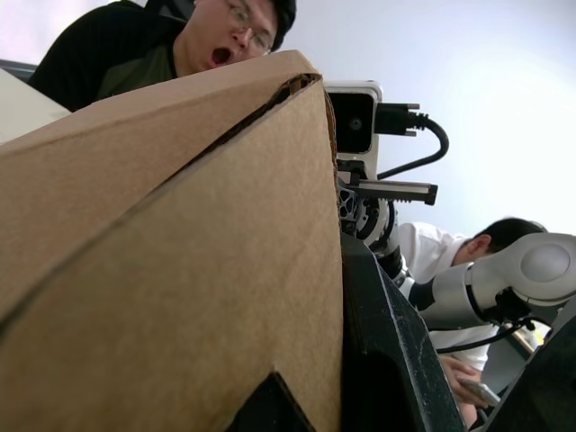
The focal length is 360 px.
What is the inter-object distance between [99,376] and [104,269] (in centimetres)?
1.2

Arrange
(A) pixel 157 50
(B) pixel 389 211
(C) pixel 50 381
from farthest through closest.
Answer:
(A) pixel 157 50 > (B) pixel 389 211 > (C) pixel 50 381

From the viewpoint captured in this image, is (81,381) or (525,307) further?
(525,307)

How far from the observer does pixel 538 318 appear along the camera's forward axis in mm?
284

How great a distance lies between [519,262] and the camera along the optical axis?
31.1 centimetres

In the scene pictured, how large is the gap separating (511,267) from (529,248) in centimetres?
2.2

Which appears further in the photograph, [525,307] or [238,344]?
[525,307]

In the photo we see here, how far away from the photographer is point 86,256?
0.04m

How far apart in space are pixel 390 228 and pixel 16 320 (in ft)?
0.94

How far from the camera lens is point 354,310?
63 mm

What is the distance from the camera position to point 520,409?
26.3cm

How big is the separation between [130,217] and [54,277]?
0.01 m

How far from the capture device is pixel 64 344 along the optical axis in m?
0.04

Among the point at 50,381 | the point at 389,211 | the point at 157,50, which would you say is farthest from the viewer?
the point at 157,50

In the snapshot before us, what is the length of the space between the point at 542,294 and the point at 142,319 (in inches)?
13.11

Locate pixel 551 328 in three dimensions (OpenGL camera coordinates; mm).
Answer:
(204, -88, -272)

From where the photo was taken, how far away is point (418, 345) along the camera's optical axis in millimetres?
61

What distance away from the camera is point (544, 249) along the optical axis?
30.0cm

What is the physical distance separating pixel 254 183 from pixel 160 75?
0.85m

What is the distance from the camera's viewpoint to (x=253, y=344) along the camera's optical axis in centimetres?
5.3

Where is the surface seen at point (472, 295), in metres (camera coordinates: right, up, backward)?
(0.177, -0.078, -0.340)

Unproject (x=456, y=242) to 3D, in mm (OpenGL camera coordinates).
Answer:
(449, -73, -942)
